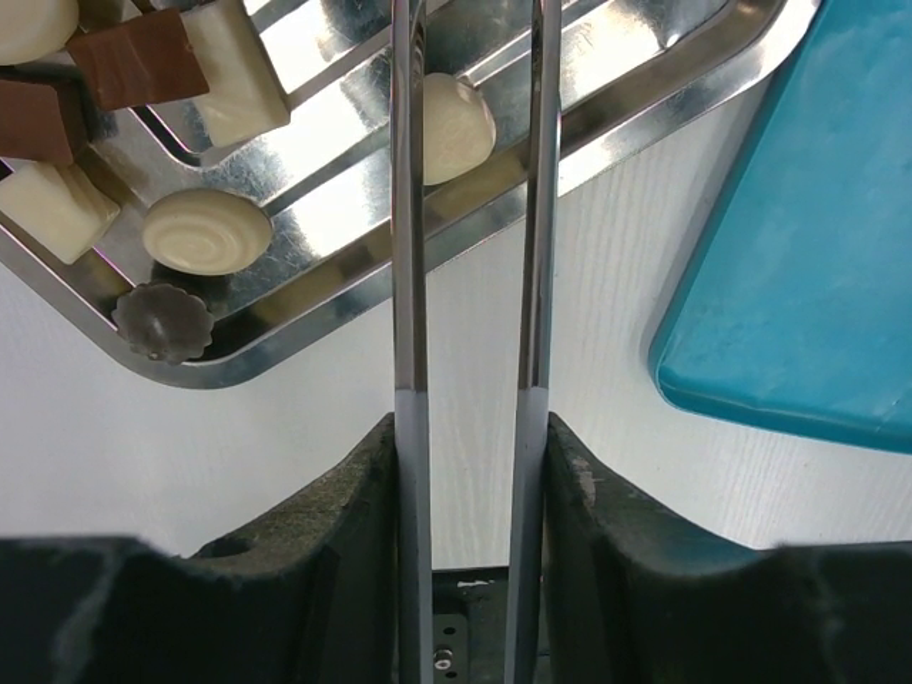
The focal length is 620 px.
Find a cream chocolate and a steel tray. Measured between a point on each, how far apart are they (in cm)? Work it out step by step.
Cream chocolate: at (453, 126), depth: about 17.7 cm
Steel tray: at (294, 335), depth: about 21.5 cm
Gap in the image plane: about 8.3 cm
Depth gap = 21.5 - 17.7 = 3.8 cm
Total distance = sqrt(gap in the image plane^2 + depth gap^2) = sqrt(8.3^2 + 3.8^2) = 9.1 cm
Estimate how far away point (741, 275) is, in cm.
22.5
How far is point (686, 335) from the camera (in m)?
0.24
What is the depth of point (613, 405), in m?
0.26
